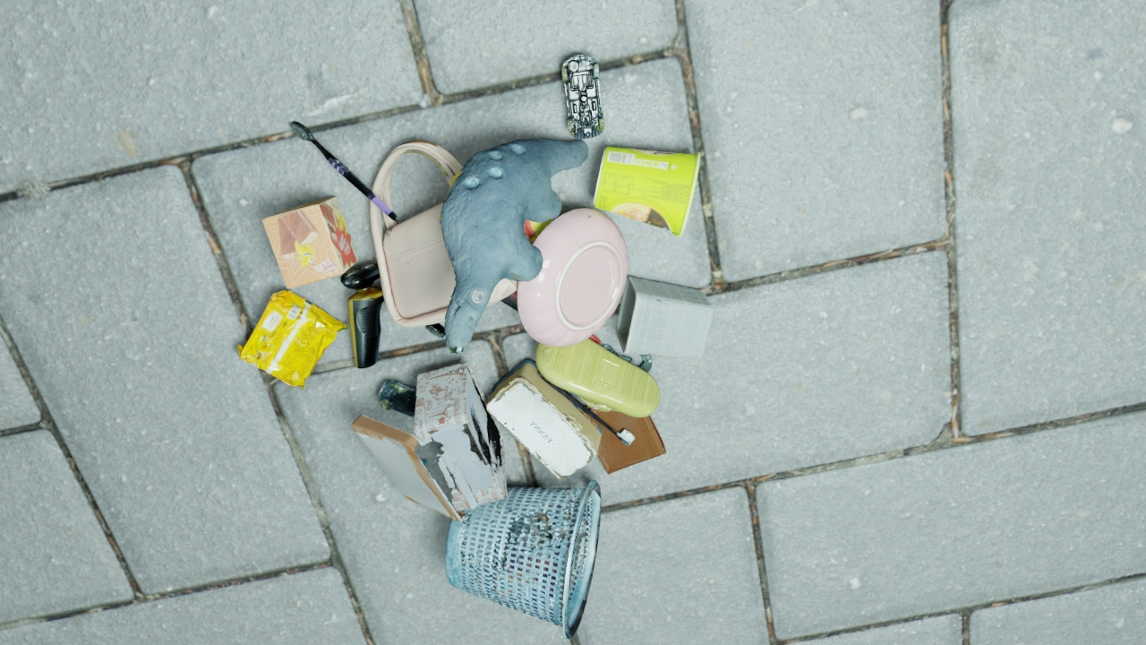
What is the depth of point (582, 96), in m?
1.037
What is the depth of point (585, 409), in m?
1.188
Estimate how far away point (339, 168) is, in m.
1.050
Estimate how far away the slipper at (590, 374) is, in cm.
116.4
